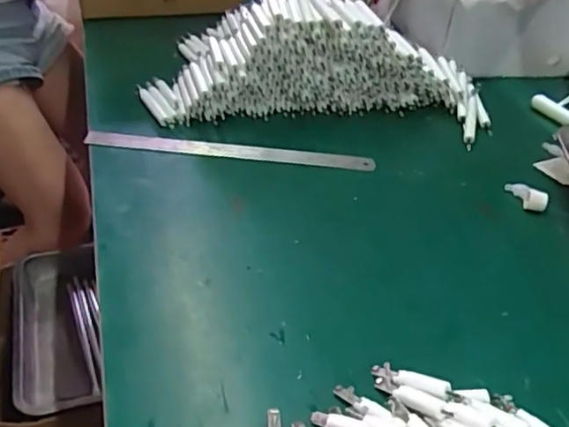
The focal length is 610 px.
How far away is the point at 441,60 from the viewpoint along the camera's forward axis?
86.0 cm

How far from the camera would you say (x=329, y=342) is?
487 millimetres

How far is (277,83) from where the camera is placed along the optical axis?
76.6 centimetres

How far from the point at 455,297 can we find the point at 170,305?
246 millimetres

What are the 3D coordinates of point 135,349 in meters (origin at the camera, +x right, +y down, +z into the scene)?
(-0.116, 0.106, 0.473)

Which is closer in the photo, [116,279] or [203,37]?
[116,279]

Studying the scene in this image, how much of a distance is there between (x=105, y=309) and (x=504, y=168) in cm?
47.2

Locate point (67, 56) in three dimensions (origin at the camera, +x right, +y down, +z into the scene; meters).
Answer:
(-0.457, -0.332, 1.285)

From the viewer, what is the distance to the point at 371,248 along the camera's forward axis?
0.585m

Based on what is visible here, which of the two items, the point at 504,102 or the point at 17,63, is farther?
the point at 17,63

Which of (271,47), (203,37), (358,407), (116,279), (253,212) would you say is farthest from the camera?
(203,37)

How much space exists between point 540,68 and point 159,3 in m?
0.644

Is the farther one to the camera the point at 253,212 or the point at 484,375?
the point at 253,212

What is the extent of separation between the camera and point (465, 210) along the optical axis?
26.11 inches

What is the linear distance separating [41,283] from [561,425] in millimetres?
928

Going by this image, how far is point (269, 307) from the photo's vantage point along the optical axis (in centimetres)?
51.3

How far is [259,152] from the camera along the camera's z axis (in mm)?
714

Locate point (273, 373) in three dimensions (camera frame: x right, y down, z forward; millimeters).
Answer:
(-8, 121, 462)

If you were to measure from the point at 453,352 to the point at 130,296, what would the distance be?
0.270m

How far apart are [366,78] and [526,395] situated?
1.503ft

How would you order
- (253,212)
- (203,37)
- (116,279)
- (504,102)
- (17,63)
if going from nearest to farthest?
(116,279), (253,212), (504,102), (203,37), (17,63)

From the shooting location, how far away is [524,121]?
830 millimetres

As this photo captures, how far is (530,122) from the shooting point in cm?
83.0
